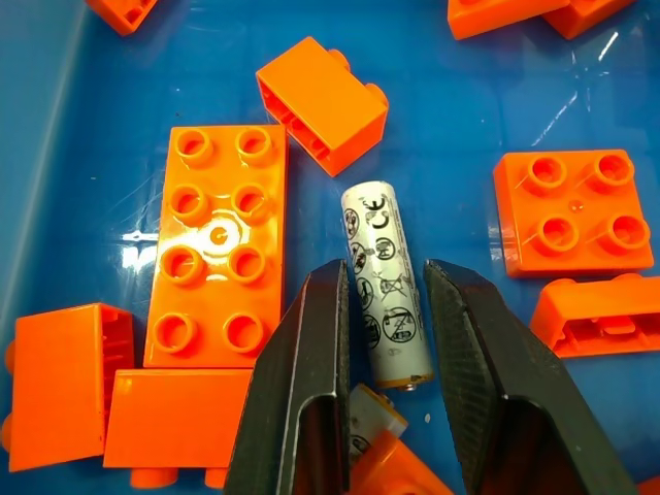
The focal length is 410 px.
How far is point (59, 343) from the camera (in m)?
0.09
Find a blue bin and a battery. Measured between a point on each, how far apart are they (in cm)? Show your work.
Blue bin: pixel (62, 124), depth ≈ 11.9 cm
Battery: pixel (384, 284), depth ≈ 9.8 cm
Gap across the image ≈ 10.3 cm
Depth gap = 11.9 - 9.8 = 2.1 cm
Straight-line distance = sqrt(gap across the image^2 + depth gap^2) = sqrt(10.3^2 + 2.1^2) = 10.5 cm
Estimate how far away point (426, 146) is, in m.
0.12
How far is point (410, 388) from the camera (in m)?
0.10
